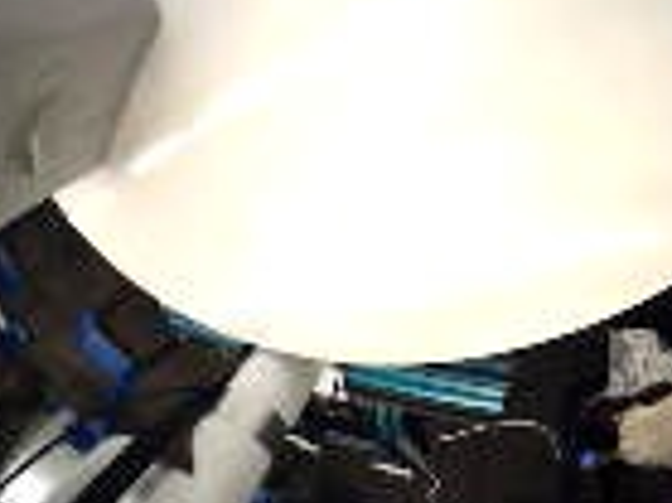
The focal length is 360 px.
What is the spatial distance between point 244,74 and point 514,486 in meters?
2.39

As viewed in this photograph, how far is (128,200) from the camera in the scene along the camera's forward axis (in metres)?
0.44

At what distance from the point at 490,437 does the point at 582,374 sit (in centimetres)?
74.6

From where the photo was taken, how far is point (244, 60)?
273 millimetres

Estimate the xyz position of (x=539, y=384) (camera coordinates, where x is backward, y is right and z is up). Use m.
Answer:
(-1.182, 0.750, -0.511)

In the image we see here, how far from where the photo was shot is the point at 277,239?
35.4cm

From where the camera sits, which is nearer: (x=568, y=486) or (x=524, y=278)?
(x=524, y=278)

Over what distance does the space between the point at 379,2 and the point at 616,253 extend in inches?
9.40

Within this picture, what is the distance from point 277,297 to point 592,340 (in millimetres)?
1107

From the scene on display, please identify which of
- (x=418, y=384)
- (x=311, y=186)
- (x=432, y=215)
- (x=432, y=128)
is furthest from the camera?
(x=418, y=384)

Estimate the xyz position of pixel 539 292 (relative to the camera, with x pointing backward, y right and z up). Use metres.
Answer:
(-0.256, 0.158, -0.032)

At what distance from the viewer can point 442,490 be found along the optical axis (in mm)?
2061

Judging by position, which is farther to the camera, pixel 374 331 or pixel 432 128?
pixel 374 331

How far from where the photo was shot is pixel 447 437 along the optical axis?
174.9 cm

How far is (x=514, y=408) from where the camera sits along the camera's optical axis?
4.272ft

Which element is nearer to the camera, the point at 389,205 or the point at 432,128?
the point at 432,128

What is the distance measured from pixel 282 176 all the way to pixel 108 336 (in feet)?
6.50

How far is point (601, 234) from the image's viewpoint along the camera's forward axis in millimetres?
210

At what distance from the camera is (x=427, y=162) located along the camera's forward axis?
24.7cm

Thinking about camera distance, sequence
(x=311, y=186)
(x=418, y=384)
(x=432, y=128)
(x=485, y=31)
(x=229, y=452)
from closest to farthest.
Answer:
(x=485, y=31) → (x=432, y=128) → (x=311, y=186) → (x=229, y=452) → (x=418, y=384)

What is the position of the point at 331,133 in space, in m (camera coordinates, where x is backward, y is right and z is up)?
(-0.271, -0.006, 0.089)

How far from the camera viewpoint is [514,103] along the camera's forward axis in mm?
200

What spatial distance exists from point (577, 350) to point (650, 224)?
110.1cm
